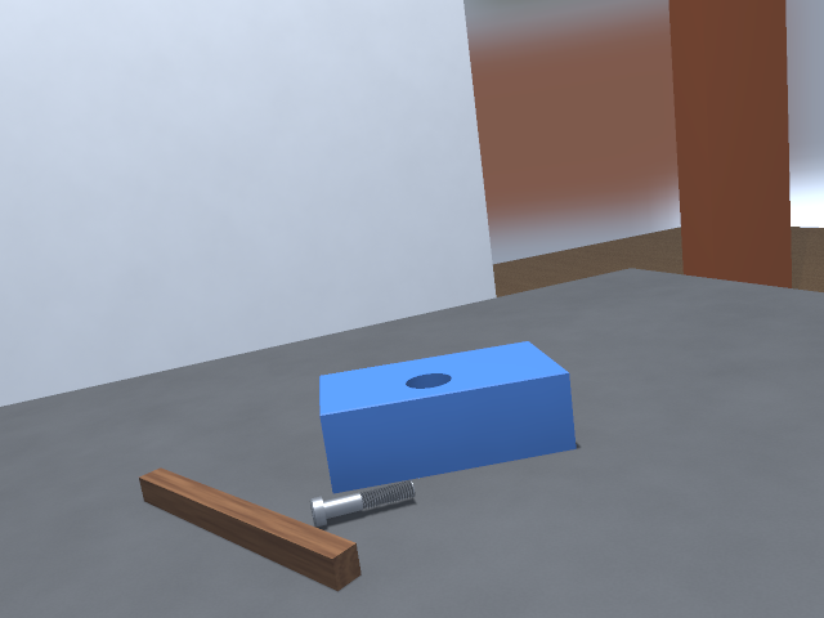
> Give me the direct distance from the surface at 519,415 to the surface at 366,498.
6.5 cm
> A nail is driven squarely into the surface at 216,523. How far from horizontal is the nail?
0 degrees
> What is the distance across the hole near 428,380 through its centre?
1.8 cm
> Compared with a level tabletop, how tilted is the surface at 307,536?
0 degrees
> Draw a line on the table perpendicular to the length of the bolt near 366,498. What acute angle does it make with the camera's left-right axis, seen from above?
77 degrees
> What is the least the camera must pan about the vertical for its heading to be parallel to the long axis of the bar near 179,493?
47 degrees
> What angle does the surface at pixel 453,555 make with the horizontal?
0 degrees
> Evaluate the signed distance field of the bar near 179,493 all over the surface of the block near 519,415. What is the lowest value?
3.0 cm
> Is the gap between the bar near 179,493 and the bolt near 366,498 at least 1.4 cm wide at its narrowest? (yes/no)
no
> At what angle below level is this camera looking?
12 degrees
